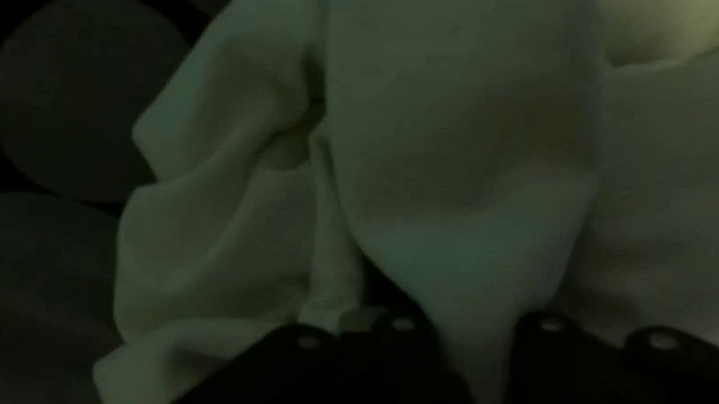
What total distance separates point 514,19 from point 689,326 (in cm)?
7.6

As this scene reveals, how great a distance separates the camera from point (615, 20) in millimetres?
166

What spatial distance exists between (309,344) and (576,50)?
0.075 m

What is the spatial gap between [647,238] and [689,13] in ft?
0.189

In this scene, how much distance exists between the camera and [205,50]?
144mm

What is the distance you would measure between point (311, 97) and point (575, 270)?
0.068 meters

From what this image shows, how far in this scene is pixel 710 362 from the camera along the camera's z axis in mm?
117

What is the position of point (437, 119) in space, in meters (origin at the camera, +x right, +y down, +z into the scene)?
(0.015, -0.016, 0.130)

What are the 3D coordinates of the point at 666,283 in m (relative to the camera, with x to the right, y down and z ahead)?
(0.065, 0.018, 0.146)

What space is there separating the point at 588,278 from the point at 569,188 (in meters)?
0.024

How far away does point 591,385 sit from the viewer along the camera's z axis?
0.102 meters

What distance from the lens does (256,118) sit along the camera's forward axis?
146 mm

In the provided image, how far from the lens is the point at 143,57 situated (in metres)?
0.167

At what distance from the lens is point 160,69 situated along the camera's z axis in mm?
169

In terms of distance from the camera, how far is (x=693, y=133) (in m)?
0.148

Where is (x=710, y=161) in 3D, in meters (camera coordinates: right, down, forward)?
(0.075, -0.008, 0.148)

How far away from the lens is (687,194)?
0.481ft

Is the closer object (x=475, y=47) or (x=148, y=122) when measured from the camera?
(x=475, y=47)

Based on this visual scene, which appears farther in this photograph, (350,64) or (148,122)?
(148,122)

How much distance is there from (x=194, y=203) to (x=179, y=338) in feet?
0.100
